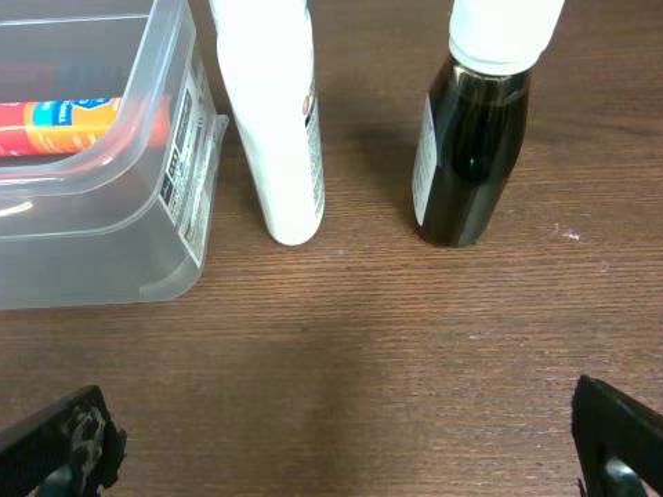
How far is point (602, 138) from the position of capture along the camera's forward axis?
24.2 cm

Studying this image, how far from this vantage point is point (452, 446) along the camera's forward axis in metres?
0.169

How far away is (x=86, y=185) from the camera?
122 mm

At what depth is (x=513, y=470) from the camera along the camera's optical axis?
0.165 m

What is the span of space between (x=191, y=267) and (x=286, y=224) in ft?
0.151

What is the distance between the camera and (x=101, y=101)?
22.6 cm

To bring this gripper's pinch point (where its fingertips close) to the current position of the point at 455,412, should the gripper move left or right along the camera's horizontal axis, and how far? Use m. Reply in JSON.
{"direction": "right", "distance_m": 0.050}

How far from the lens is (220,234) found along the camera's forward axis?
0.729 feet

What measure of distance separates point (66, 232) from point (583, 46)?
305 millimetres

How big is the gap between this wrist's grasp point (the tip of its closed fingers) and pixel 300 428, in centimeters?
8.8

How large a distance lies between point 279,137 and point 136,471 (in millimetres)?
137

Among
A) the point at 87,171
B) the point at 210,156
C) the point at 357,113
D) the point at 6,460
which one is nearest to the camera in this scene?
the point at 6,460

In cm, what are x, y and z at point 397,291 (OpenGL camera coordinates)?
(2.9, -2.0, -20.2)

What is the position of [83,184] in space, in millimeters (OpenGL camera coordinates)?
(-69, 18, -122)

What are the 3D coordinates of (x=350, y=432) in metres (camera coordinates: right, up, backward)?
(0.007, -0.071, -0.173)

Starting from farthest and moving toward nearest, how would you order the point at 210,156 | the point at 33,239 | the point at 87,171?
the point at 210,156 → the point at 33,239 → the point at 87,171

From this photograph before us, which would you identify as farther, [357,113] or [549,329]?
[357,113]

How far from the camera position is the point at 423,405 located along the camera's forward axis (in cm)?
17.7

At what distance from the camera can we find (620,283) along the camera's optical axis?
0.199 meters

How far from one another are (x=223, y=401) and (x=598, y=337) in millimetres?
157

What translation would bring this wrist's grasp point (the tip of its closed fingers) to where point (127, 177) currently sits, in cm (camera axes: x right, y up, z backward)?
(-5.6, 5.5, -3.2)

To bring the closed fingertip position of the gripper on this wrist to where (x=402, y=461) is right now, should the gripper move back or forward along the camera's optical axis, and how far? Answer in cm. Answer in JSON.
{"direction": "forward", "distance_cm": 7.3}

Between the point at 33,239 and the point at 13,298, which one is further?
the point at 13,298

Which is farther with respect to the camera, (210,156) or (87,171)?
(210,156)

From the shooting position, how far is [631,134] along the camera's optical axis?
24.2 centimetres

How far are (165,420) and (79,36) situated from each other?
18.7 centimetres

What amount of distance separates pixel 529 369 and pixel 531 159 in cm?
11.3
